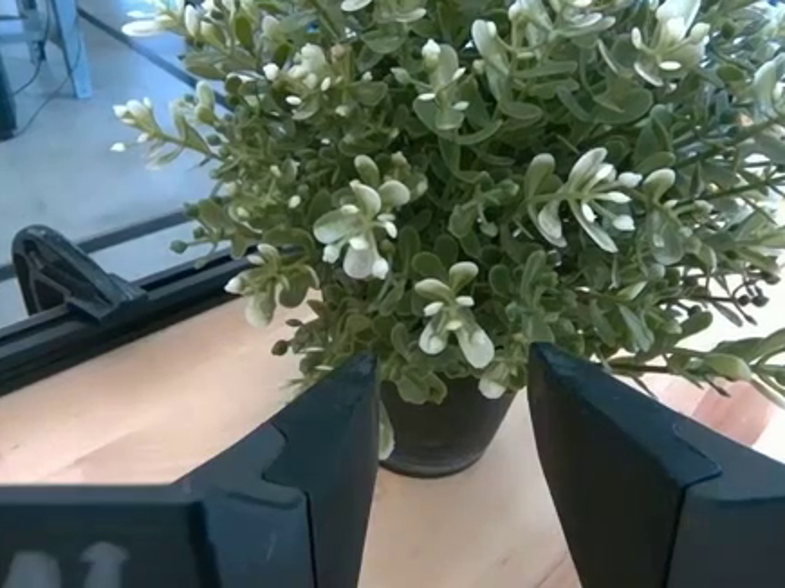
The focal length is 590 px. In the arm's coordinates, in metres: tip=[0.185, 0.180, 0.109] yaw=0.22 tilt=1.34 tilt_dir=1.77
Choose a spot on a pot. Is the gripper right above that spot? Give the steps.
Pot: at (446, 431)
Going straight down, the gripper lands at: (451, 370)
Gap right in the picture ≈ 0.019 m
Gap up in the picture ≈ 0.070 m (as if seen from straight overhead; perspective puts the point's pixel below the landing spot)
Picture right, in the arm's axes = (cos(yaw), sin(yaw)) = (cos(0.22), sin(0.22)) = (0.976, 0.218)
Picture up, in the arm's axes = (-sin(yaw), cos(yaw)) = (-0.218, 0.976)
Move = gap right × picture right + gap up × picture up = 0.019 × (0.976, 0.218) + 0.070 × (-0.218, 0.976) = (0.003, 0.072) m
Goal = tip + move = (0.185, 0.180) + (0.003, 0.072) = (0.188, 0.252) m
Distance to move = √(0.003² + 0.072²) = 0.072 m
Lined up (within 0.02 m)? 0.072 ≥ 0.02, so no
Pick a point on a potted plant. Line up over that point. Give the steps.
Potted plant: at (497, 147)
Going straight down, the gripper lands at: (451, 370)
Gap right in the picture ≈ 0.011 m
Gap up in the picture ≈ 0.054 m
Picture right, in the arm's axes = (cos(yaw), sin(yaw)) = (cos(0.22), sin(0.22)) = (0.976, 0.218)
Picture up, in the arm's axes = (-sin(yaw), cos(yaw)) = (-0.218, 0.976)
Move = gap right × picture right + gap up × picture up = 0.011 × (0.976, 0.218) + 0.054 × (-0.218, 0.976) = (-0.001, 0.055) m
Goal = tip + move = (0.185, 0.180) + (-0.001, 0.055) = (0.184, 0.235) m
Distance to move = √((-0.001)² + 0.055²) = 0.055 m
Lined up before moving (within 0.02 m)? 0.055 ≥ 0.02, so no
